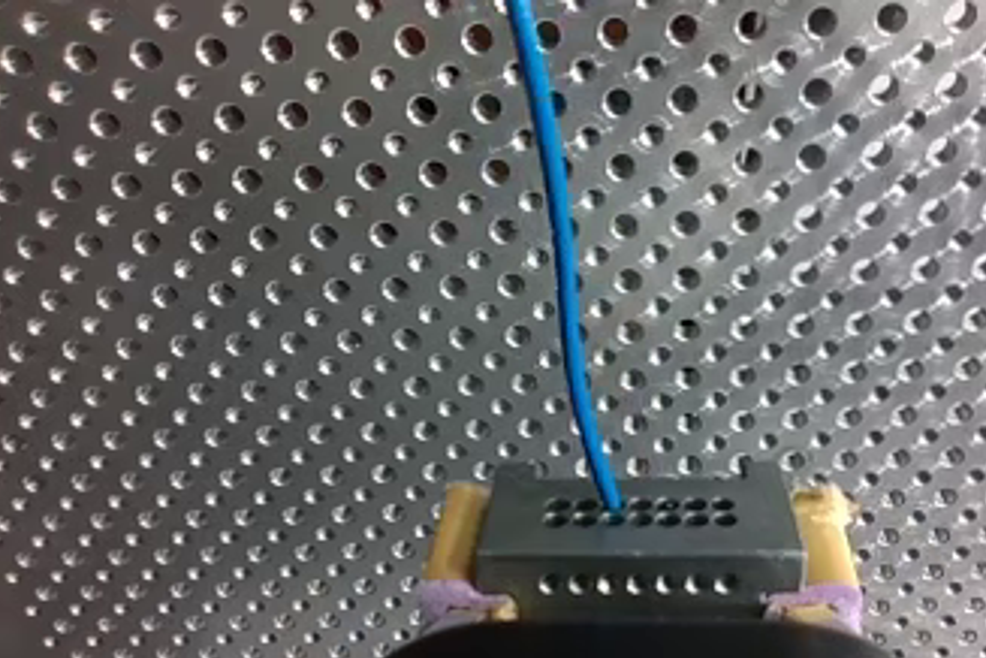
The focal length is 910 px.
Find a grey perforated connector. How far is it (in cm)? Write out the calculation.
Location: (637, 529)
Edges: (471, 538), (800, 538)
Span in the image = 800 - 471 = 329 px
Real span ≈ 4.2 cm
Distance = focal length * real span / span in the image = 910 * 4.2 / 329 = 11.6 cm
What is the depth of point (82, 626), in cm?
40.4
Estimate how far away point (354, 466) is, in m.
0.353
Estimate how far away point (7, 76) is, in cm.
27.4
